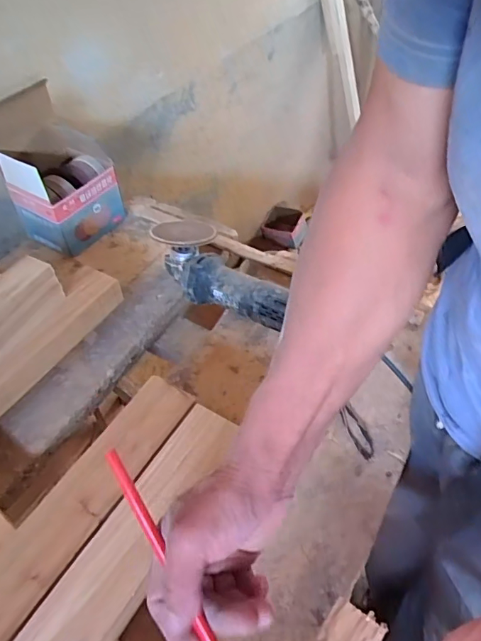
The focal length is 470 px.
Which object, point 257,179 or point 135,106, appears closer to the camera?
point 135,106

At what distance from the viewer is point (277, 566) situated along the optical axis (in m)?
0.460

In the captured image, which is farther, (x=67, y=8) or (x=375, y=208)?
(x=67, y=8)

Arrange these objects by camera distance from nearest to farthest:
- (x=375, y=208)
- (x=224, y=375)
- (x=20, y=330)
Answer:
(x=375, y=208), (x=20, y=330), (x=224, y=375)

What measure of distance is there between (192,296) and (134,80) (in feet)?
1.584

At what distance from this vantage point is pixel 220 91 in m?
1.134

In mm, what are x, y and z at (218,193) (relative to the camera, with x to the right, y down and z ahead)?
(-63, -362, 1327)

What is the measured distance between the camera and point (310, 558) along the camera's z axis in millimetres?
464

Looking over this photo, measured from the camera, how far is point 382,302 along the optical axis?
1.020 feet

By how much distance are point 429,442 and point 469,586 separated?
0.496 ft

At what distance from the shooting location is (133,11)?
1.120m

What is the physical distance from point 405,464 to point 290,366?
0.297 metres

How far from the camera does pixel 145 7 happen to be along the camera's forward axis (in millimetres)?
1090

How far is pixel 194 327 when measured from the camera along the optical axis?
27.79 inches

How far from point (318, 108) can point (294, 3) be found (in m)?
0.316

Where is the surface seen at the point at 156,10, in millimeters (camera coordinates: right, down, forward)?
(-203, -749, 1127)

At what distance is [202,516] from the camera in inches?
12.00

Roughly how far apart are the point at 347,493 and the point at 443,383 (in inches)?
6.28

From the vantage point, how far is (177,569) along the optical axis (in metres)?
0.296

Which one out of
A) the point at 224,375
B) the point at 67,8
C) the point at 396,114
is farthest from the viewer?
the point at 67,8

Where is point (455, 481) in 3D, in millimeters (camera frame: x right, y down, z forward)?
(202, 151, 437)

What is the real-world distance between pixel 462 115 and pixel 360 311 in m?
0.131

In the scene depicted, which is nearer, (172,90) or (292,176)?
(172,90)
